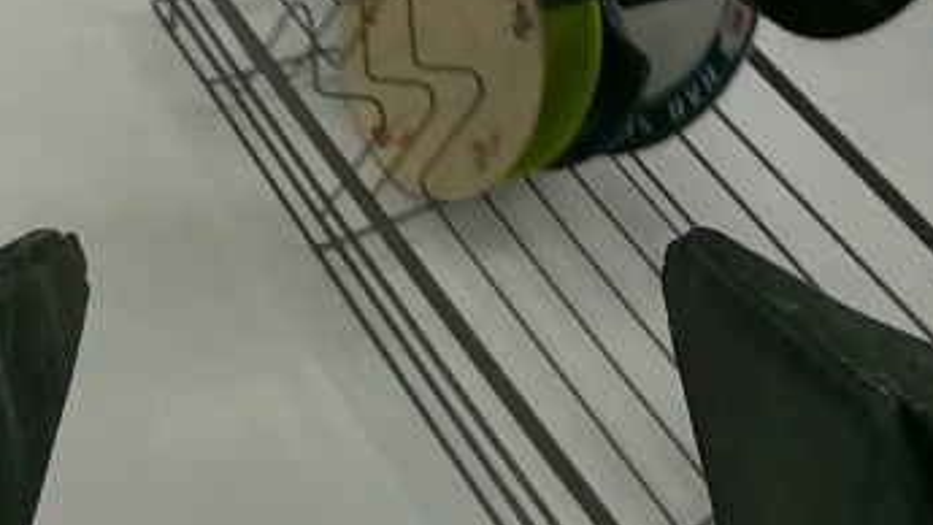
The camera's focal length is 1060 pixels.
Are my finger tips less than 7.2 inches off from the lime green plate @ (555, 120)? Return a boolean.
false
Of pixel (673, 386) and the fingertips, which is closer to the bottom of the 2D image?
pixel (673, 386)
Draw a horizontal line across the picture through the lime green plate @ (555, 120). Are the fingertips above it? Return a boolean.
false
